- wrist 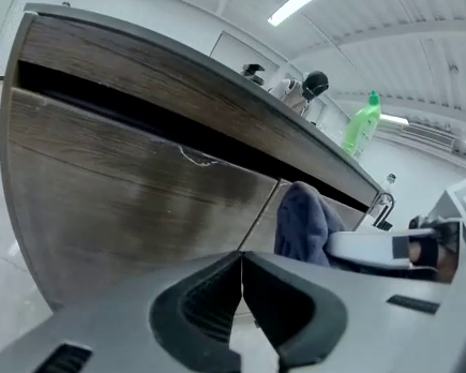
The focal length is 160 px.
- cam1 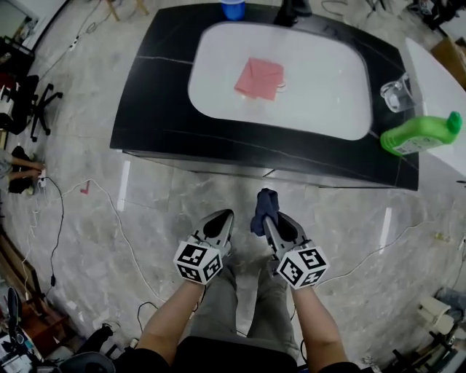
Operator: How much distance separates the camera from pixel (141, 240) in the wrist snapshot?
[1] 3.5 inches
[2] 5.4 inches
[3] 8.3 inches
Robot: [3]
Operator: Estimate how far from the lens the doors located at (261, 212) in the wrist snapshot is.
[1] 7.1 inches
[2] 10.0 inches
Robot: [2]
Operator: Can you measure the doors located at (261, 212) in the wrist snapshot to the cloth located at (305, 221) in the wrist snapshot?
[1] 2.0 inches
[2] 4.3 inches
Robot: [2]
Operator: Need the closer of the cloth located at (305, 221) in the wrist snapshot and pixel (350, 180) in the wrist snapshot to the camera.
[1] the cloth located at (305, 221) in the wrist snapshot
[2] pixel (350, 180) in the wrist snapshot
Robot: [1]
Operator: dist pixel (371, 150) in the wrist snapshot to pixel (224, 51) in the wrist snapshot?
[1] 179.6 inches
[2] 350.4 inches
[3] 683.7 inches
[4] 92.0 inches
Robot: [1]
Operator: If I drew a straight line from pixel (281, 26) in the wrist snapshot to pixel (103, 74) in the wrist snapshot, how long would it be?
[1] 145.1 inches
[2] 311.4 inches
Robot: [1]
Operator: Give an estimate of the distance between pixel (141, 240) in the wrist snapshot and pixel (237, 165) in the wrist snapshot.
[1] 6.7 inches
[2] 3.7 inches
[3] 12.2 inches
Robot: [1]
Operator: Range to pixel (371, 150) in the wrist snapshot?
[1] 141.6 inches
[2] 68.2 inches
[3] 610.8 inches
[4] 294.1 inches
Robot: [1]
